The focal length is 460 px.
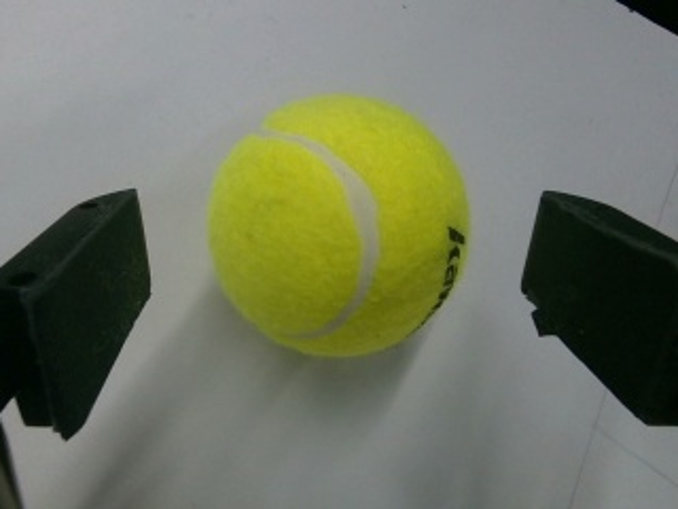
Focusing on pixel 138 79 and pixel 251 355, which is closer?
pixel 251 355

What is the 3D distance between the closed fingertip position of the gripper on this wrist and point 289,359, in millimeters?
48

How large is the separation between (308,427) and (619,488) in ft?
0.323

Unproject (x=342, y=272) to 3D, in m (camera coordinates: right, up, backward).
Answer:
(0.000, -0.004, -0.091)

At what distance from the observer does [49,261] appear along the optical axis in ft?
0.220

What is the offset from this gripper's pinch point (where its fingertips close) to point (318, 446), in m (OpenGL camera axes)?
(-0.003, -0.058, -0.020)

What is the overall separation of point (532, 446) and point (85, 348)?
0.131 m

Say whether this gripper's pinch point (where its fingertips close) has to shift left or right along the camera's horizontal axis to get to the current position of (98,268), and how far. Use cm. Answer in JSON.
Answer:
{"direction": "left", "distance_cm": 3.9}

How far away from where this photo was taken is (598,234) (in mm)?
82

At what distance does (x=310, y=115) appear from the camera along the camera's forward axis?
99 millimetres

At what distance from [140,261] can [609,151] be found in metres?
0.215

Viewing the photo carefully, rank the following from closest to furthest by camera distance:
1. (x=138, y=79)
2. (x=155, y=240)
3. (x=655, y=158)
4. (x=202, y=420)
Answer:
(x=202, y=420) < (x=155, y=240) < (x=138, y=79) < (x=655, y=158)

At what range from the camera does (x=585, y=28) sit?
10.45 inches

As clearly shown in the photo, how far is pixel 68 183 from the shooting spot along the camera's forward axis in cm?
14.4

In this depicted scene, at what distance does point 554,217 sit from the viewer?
0.303ft

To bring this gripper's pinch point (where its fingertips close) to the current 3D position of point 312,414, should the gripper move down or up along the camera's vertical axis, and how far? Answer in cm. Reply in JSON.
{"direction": "down", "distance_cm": 5.0}

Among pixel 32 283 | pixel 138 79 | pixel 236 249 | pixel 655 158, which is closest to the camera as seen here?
pixel 32 283

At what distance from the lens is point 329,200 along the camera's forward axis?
91 millimetres

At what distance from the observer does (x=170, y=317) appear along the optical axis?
5.24 inches

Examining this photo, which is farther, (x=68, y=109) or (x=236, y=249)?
(x=68, y=109)

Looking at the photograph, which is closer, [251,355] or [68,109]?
[251,355]

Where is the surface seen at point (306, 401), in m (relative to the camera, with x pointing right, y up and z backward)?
(-0.010, -0.043, -0.132)

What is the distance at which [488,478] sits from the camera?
5.38 inches

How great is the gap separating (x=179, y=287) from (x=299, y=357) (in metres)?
0.043

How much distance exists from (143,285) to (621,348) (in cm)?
9.0

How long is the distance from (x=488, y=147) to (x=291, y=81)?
0.290 ft

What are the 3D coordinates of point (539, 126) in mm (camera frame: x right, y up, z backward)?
(91, 59, -217)
